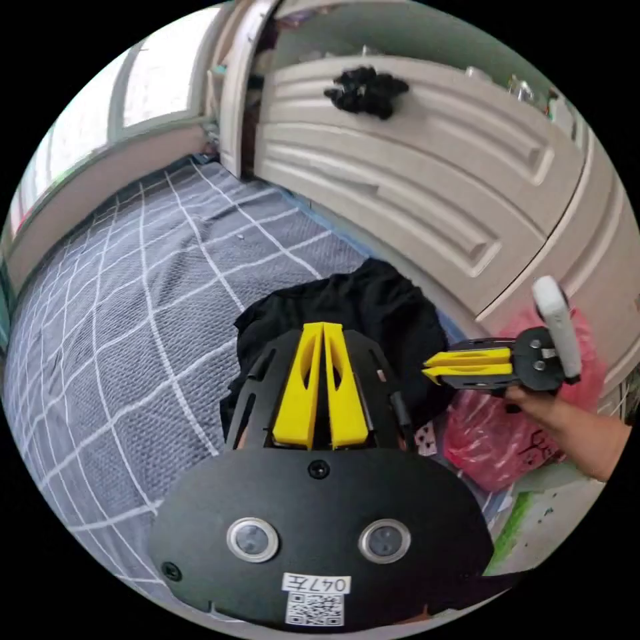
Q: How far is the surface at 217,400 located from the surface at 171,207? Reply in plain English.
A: The distance from the surface at 217,400 to the surface at 171,207 is 80.8 cm.
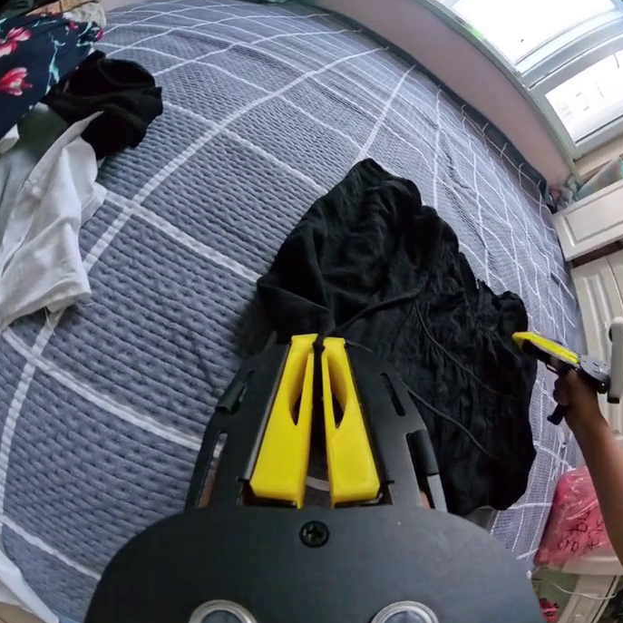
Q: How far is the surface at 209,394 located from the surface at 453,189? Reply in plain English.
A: The distance from the surface at 209,394 to the surface at 453,189 is 65.0 cm.
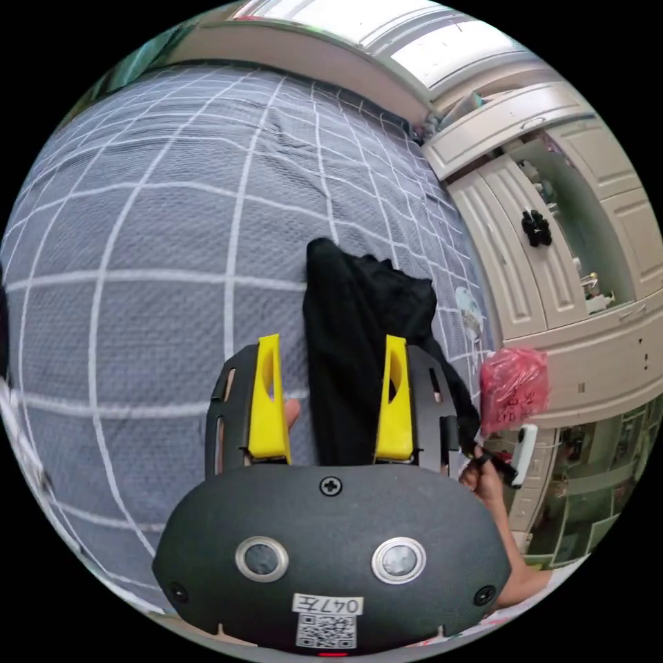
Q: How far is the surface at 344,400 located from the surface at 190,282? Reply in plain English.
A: The distance from the surface at 344,400 to the surface at 190,282 is 24.2 cm.
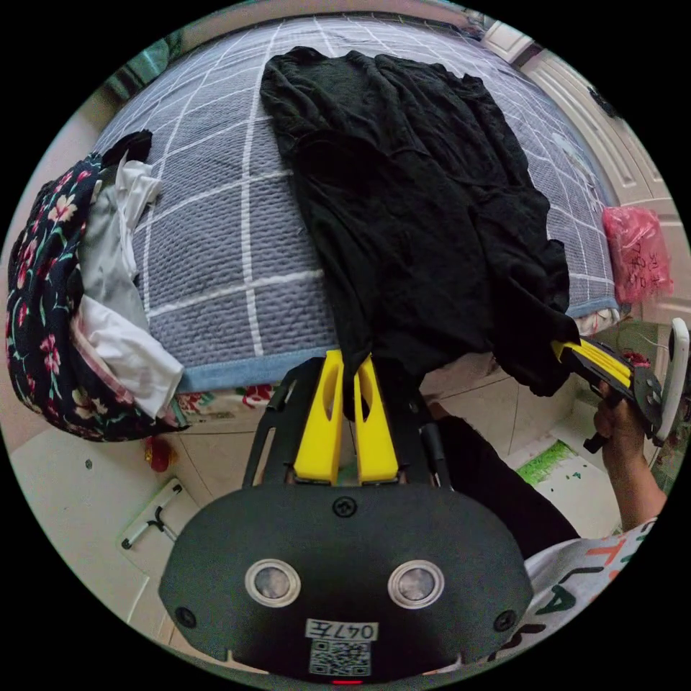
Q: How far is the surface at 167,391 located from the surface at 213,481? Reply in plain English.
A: The distance from the surface at 167,391 to the surface at 213,481 is 103.2 cm.
